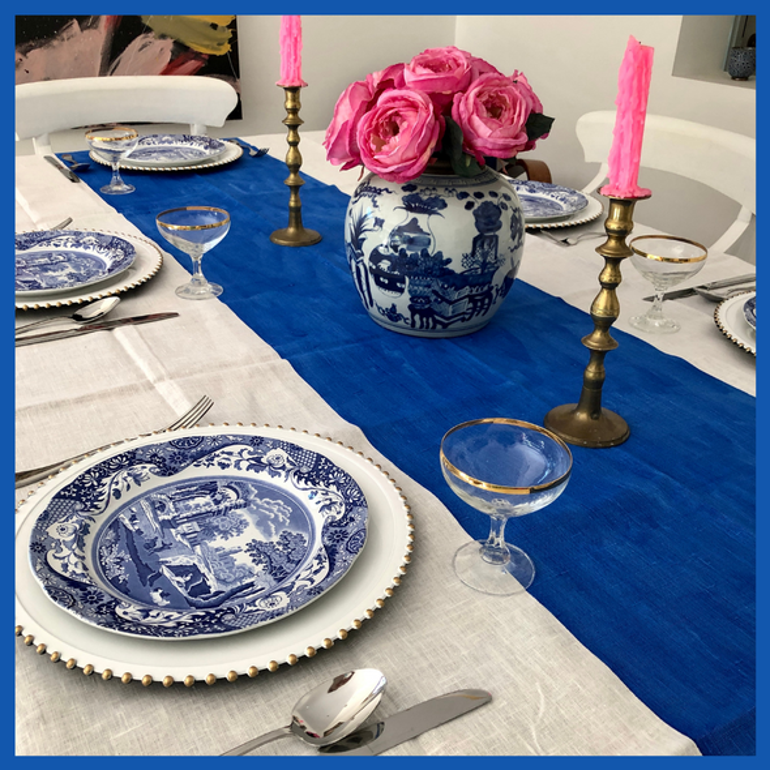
Question: Find which of the white plate seen at (235, 646) and the short brass candlestick seen at (599, 342) lies farther from the camera.
Answer: Measured from the camera, the farther of the white plate seen at (235, 646) and the short brass candlestick seen at (599, 342) is the short brass candlestick.

Question: So which is larger, the white plate seen at (235, 646) or else the short brass candlestick seen at (599, 342)?
Answer: When sizing up the white plate seen at (235, 646) and the short brass candlestick seen at (599, 342), the larger one is the white plate.

